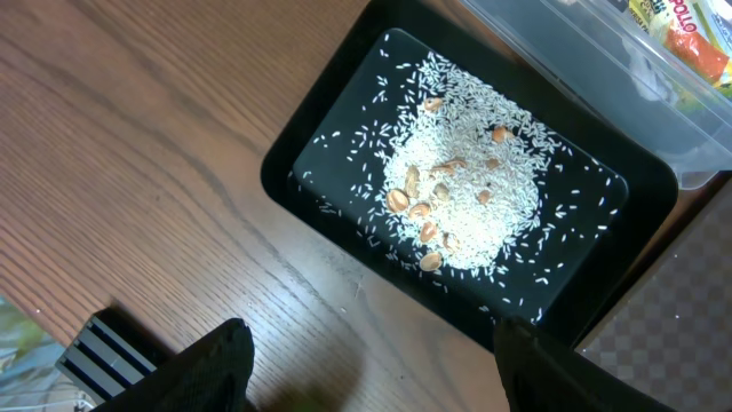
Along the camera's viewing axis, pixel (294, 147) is 30.9 cm out.
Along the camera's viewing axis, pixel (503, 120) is 31.0 cm out.
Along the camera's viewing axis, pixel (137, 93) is 33.4 cm out.
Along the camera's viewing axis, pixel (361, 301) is 32.6 cm out.
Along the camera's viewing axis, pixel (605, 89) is 29.1 cm out.
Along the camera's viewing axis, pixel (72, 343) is 32.9 cm out.
